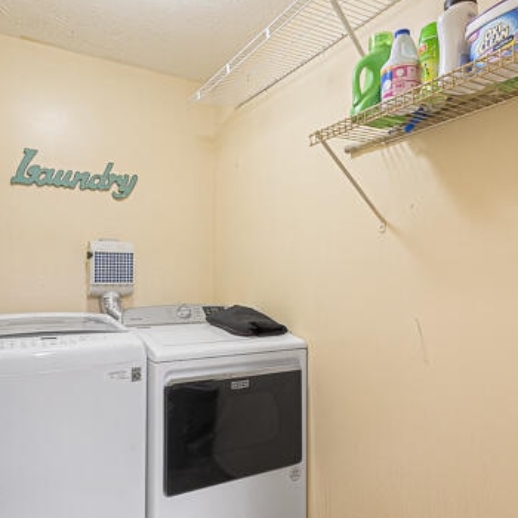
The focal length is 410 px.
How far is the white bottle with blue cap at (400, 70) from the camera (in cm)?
110.7
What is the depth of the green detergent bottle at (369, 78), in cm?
123.1
